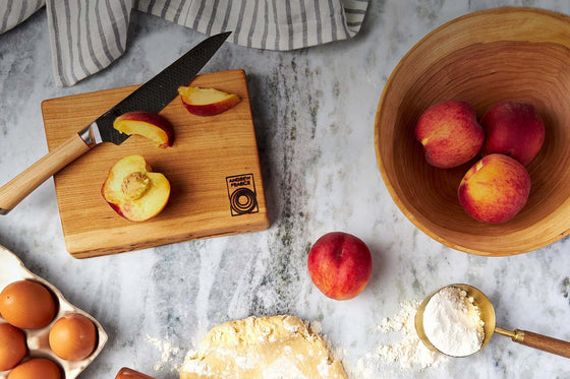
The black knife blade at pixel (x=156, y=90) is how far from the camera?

I'd say 78.2 centimeters.

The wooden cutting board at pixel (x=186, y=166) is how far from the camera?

I'd say 78.2 centimeters.

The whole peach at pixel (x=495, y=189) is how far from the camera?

I'd say 69.5 centimeters.

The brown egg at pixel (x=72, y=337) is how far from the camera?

I'd say 74.6 centimeters.

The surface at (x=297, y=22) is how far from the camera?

I'd say 81.2 centimeters.

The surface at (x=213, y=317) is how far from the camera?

I'd say 80.4 centimeters.

